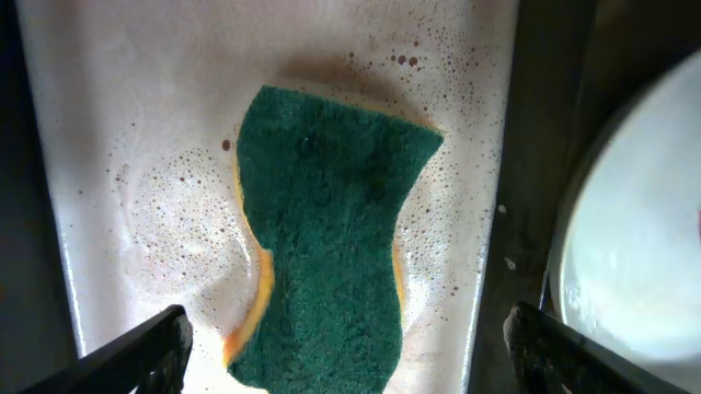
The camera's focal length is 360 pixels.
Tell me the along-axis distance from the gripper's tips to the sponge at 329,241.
Still 33 mm.
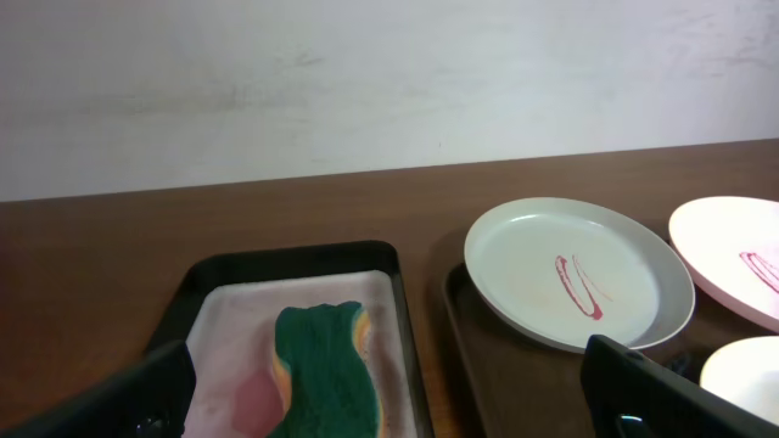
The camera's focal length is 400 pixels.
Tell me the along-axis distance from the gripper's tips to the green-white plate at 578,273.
Still 231 mm.
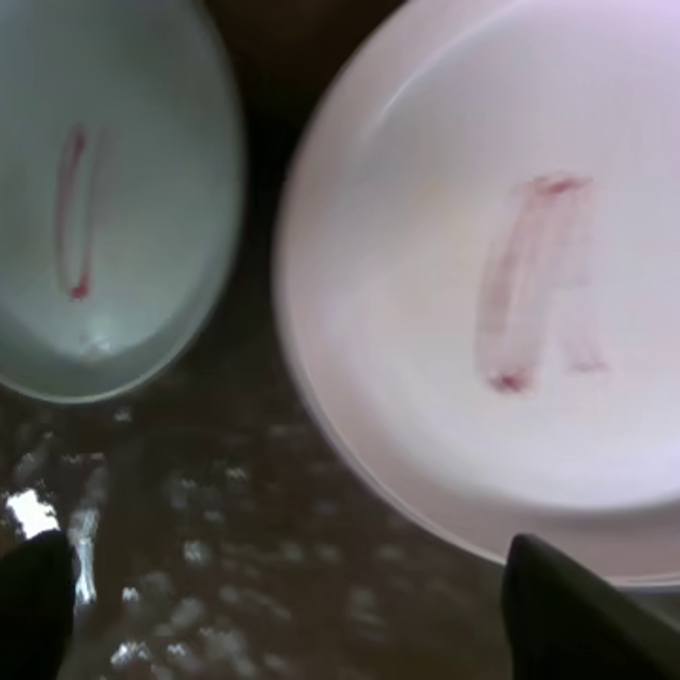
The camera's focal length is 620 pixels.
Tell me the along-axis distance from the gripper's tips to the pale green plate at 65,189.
Still 199 mm.
